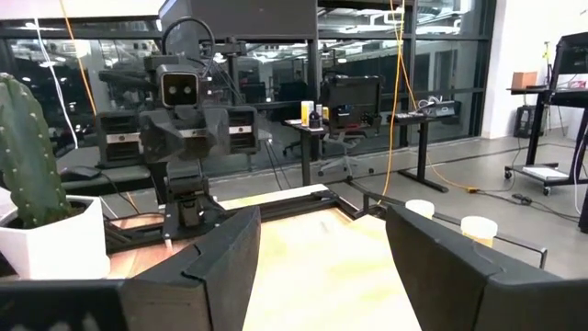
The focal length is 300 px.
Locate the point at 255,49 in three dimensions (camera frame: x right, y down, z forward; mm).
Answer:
(-551, -1438, 3668)

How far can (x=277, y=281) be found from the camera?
30.1 centimetres

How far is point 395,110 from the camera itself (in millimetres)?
3318

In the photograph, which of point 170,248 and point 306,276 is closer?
point 306,276

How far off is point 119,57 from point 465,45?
5133 millimetres

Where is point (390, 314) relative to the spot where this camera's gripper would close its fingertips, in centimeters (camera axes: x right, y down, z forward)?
(6.6, 11.0, 14.4)

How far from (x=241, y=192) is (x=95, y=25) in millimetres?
2645

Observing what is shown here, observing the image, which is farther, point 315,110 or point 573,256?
point 315,110

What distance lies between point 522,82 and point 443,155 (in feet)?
5.283

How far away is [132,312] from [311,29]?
12.791 feet

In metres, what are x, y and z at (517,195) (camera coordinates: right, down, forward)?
(2.236, 0.309, 3.025)

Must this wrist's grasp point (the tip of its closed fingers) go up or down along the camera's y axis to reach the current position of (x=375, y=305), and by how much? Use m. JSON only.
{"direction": "down", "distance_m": 0.106}

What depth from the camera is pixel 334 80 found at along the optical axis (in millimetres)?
2632

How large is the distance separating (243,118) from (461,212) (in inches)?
112.22

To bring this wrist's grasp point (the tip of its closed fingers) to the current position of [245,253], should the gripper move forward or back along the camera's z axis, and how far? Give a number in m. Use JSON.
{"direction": "back", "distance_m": 0.025}

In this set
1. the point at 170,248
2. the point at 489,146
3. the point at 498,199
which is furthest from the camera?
the point at 489,146

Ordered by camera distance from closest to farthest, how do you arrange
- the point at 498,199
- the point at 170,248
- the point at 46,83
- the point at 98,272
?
the point at 98,272, the point at 170,248, the point at 498,199, the point at 46,83

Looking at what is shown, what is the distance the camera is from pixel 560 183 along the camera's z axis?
300.4 cm

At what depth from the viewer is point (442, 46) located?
4716mm

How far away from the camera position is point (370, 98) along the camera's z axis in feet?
9.023

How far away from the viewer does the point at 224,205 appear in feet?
2.816

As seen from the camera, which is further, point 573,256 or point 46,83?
point 46,83

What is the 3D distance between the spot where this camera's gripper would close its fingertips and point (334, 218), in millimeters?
650

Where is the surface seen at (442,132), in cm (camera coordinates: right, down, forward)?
(250.7, -57.3, 522.2)

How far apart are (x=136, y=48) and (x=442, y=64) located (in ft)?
14.787

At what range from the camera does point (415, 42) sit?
14.829 feet

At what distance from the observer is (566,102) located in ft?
9.229
